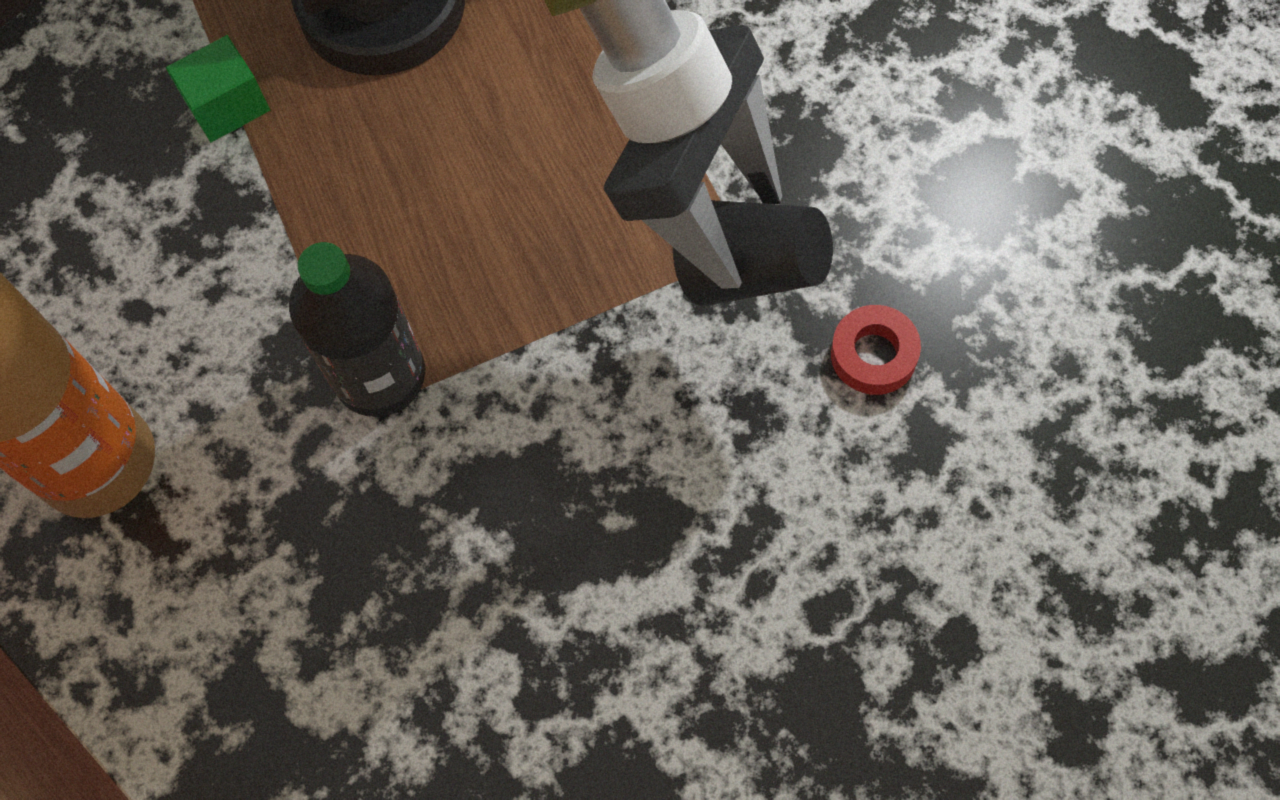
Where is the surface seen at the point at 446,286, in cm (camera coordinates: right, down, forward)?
(-14.4, -8.4, 111.4)

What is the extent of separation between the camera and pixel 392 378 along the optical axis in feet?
3.384

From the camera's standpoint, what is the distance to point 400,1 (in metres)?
1.153

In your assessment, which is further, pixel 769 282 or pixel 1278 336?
pixel 1278 336

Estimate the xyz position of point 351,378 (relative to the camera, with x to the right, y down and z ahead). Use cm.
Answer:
(-19.4, -1.4, 101.1)

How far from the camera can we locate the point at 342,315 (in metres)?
0.950

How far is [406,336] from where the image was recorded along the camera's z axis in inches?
40.19

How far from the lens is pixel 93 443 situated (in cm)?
98.0

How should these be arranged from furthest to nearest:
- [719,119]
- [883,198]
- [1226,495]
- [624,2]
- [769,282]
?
[883,198] → [1226,495] → [769,282] → [719,119] → [624,2]

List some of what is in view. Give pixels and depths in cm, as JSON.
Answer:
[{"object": "block", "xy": [218, 88], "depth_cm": 112.9}, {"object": "bottle", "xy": [356, 330], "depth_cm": 95.9}]

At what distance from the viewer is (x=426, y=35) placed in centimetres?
115.9

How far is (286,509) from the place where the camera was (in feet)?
3.463

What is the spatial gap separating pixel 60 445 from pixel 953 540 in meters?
0.591

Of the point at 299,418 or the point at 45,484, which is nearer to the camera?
the point at 45,484

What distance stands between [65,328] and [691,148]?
0.523 m

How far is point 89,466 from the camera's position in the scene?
3.256 feet

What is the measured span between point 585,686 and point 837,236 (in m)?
0.381

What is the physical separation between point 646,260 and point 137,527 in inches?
16.20
